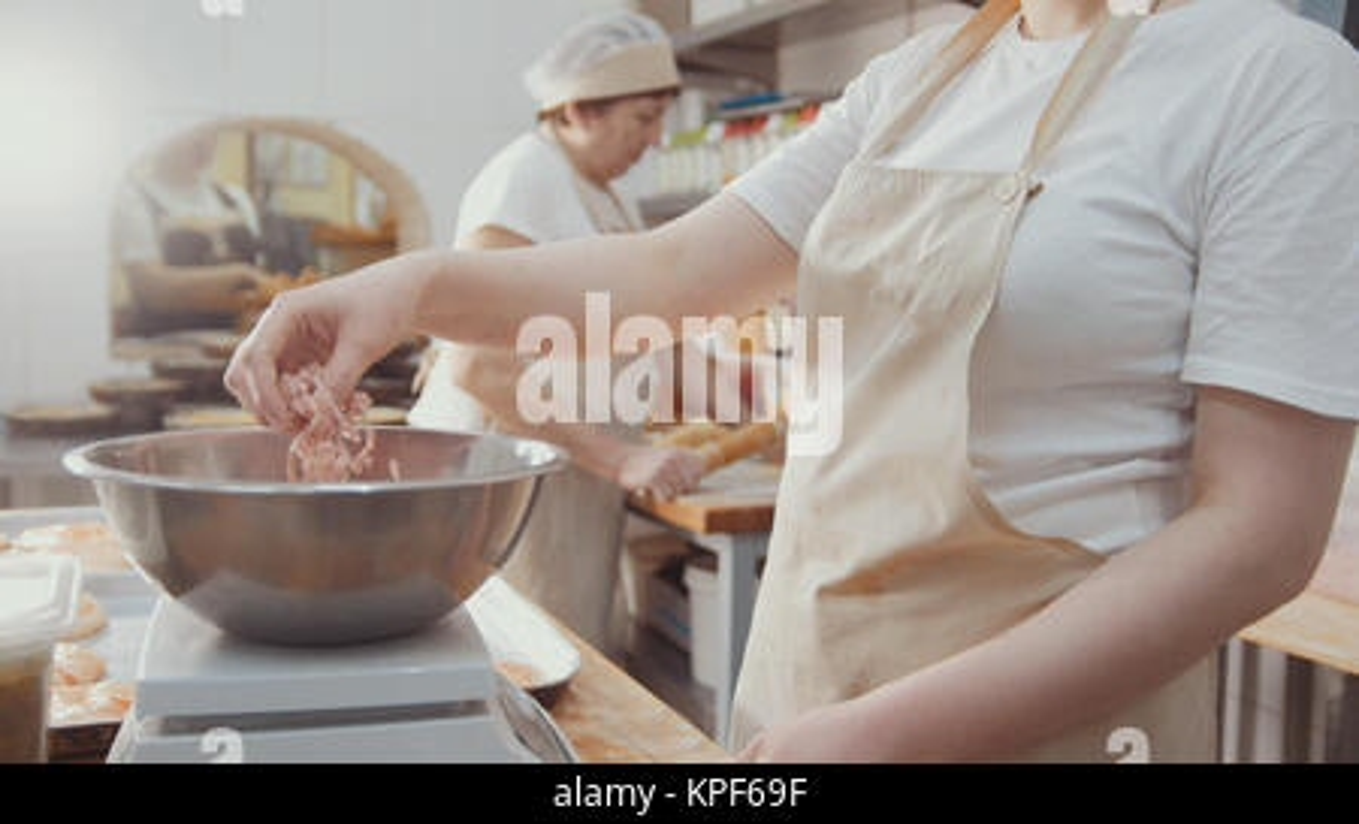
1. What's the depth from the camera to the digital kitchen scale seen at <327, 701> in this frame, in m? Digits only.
1.119
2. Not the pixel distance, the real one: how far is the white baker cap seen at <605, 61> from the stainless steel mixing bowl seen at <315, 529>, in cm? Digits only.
164.9
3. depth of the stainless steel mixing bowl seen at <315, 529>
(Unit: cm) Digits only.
111.5
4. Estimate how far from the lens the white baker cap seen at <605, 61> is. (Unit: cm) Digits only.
265.8
